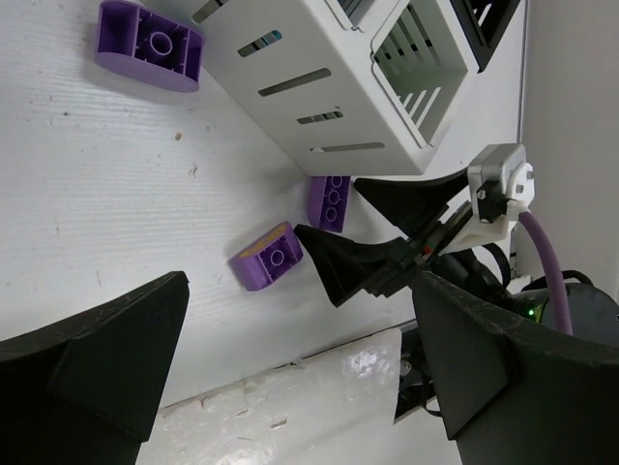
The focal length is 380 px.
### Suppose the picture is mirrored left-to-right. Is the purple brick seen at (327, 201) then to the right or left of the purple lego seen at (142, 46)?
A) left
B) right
A

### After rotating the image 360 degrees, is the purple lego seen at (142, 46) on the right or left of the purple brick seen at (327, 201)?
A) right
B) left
B

